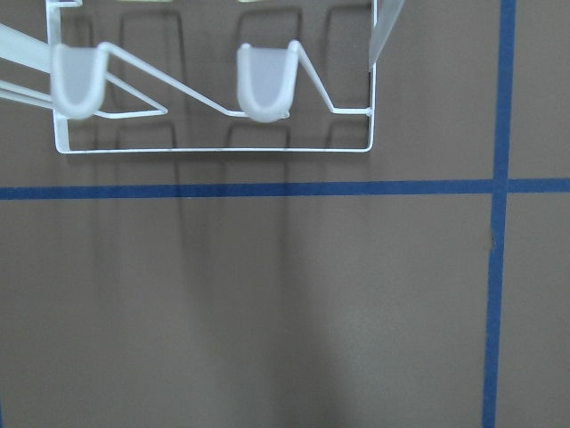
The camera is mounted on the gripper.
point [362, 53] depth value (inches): 11.3
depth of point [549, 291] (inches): 11.6
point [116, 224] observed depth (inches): 12.5
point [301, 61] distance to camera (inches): 11.0
